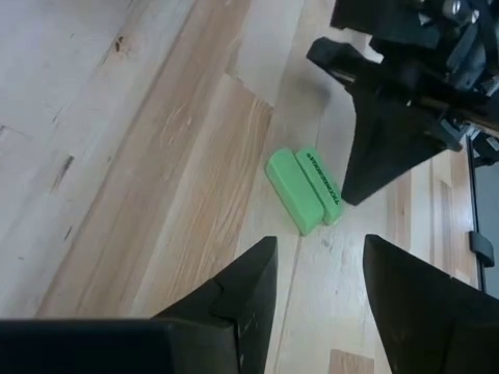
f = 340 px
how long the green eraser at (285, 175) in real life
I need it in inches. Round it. ~2 in
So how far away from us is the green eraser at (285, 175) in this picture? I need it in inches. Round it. ~9 in
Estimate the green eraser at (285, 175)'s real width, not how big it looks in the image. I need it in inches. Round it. ~1 in
